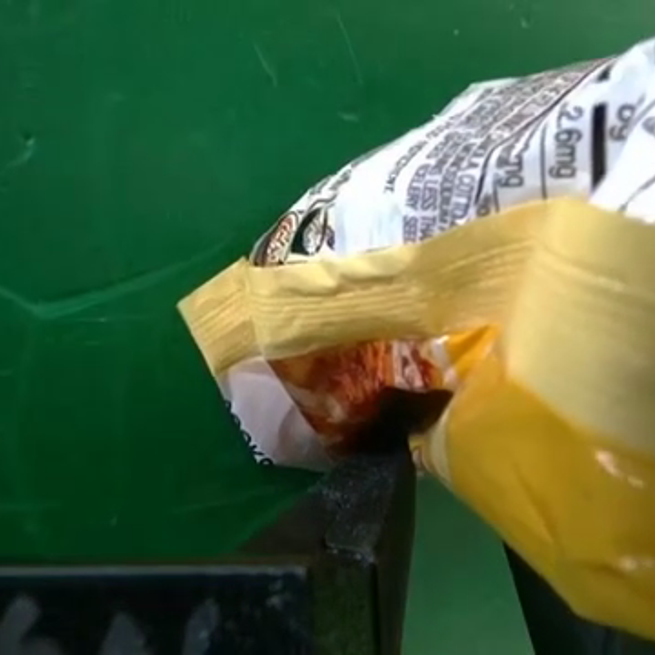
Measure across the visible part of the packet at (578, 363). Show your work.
Actual size ≈ 5.5 cm
Edge pixels: (578, 66), (578, 612)
Size in the image = 612 − 66 = 546 px
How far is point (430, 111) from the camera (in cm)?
10.4
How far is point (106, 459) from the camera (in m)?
0.08
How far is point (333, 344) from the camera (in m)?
0.07
